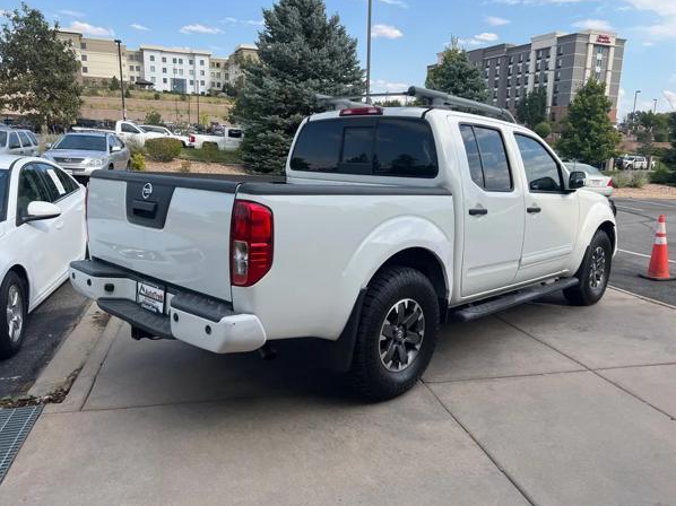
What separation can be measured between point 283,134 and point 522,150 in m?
14.2

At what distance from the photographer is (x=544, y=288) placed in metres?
5.34

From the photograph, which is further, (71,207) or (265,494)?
(71,207)

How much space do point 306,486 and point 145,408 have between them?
4.40 ft

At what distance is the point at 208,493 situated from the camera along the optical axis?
9.34ft

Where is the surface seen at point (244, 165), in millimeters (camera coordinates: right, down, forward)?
(-3270, -3075, 20471)

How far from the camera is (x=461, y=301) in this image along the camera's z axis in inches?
175

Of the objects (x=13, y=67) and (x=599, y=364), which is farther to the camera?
(x=13, y=67)

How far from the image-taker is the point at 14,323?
457cm

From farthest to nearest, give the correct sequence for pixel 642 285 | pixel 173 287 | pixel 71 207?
pixel 642 285 > pixel 71 207 > pixel 173 287

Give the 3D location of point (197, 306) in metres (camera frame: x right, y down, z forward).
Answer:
(-0.76, 0.29, 3.15)

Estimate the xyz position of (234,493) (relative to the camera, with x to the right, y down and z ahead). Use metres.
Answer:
(-0.50, 1.17, 2.85)

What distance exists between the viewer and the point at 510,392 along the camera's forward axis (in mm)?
4126

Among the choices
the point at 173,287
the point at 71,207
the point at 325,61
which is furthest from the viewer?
the point at 325,61

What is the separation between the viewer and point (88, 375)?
13.7 feet

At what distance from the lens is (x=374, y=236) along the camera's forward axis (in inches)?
139

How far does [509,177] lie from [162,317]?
2.97 m

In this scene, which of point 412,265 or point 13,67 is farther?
point 13,67

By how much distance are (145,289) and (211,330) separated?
901 millimetres

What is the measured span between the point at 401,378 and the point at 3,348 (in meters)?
2.97

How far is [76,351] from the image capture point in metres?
4.67

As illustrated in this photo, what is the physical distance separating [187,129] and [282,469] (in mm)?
45356

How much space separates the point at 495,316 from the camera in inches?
235
